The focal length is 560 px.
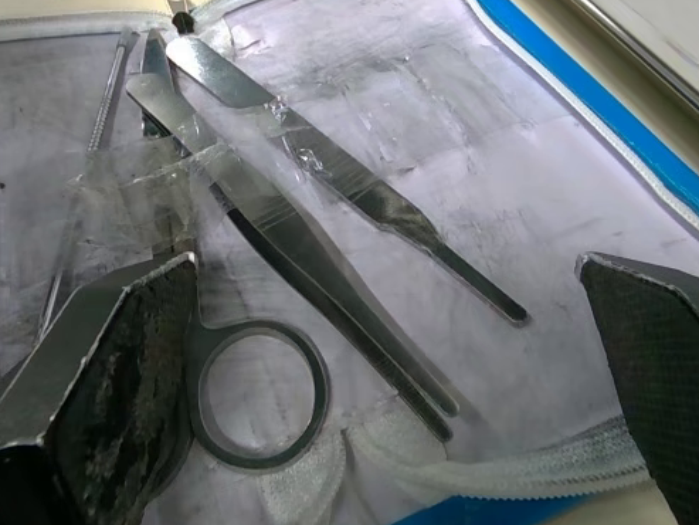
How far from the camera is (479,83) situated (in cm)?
14.2

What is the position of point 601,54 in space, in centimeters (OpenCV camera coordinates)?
(7.2, -5.9, 15.8)

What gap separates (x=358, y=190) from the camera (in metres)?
0.122

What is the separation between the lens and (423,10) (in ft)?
0.519

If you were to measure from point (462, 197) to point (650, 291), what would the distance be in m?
0.049

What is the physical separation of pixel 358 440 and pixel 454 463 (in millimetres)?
16

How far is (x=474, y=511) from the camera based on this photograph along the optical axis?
87 mm

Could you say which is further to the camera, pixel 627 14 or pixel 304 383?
pixel 627 14

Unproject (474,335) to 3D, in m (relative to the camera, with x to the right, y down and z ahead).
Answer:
(0.023, 0.013, 0.105)

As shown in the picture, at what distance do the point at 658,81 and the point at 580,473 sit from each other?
0.107 m

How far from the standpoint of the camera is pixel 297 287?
10.9 centimetres

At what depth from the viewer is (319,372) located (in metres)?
0.101

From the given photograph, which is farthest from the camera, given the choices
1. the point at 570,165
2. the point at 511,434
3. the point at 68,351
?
the point at 570,165

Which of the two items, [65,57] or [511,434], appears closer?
[511,434]

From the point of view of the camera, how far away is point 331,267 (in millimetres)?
111

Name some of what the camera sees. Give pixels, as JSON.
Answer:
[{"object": "ring handle", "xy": [261, 392]}]

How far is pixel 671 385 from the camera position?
0.077m
